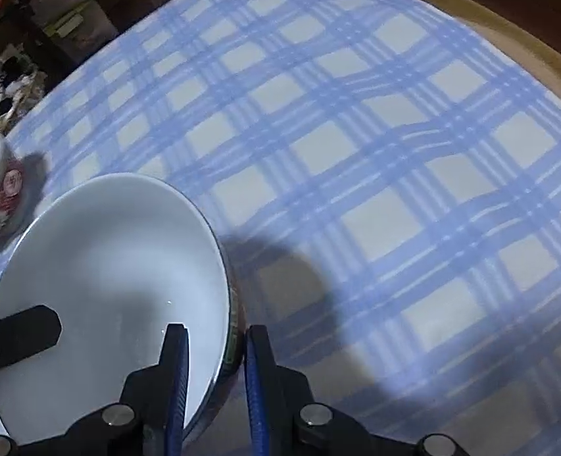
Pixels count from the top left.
Can you tell how much farther the camera is from the point at (61, 110) than from the point at (544, 352)?
Answer:
0.225 m.
Is the point at (550, 114) less than 0.3 m from the camera?
Answer:
Yes.
Compute the depth of the point at (302, 176) in camera coordinates.
Answer:
0.215 m.
What's the distance to the point at (275, 45) from the camera position?
Answer:
0.279 m.
how far between the point at (335, 72) and the point at (544, 352)
Answer:
0.200 m.
Could you figure out which of the point at (482, 86) and the point at (335, 72) is farther away?
Answer:
The point at (335, 72).
How far apart, point to point, are the point at (275, 45) and the point at (302, 176)?
Answer:
0.126 m.
